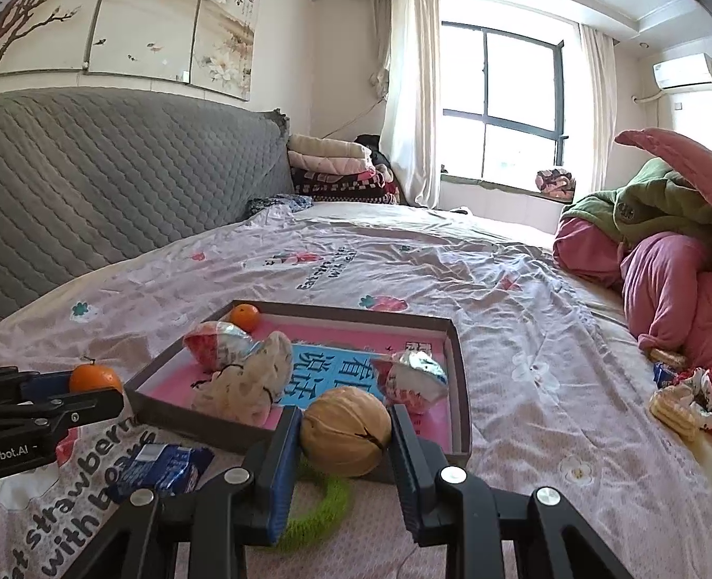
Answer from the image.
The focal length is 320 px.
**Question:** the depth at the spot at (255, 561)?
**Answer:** The spot at (255, 561) sits 12.9cm from the camera.

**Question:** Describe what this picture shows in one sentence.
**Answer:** A black robotic gripper holds a walnut above a bed with a patterned sheet, where a shallow box holds a small orange fruit and some crumpled items, with a bright window in the background.

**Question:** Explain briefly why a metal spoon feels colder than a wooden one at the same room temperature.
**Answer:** Metal conducts heat away from your hand faster than wood does.

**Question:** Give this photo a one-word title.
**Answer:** Grasp

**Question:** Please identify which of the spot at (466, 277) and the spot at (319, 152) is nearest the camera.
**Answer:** Depth-wise, of the spot at (466, 277) and the spot at (319, 152), the nearer is the spot at (466, 277).

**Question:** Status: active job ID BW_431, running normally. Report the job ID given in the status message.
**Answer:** The job ID is BW_431.

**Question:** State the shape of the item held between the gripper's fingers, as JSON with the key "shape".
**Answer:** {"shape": "round"}

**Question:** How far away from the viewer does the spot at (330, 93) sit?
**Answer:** The spot at (330, 93) is at a depth of 253.1cm.

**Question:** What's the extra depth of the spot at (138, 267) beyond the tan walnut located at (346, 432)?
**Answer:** The extra depth of the spot at (138, 267) over the tan walnut located at (346, 432) is 54.4cm.

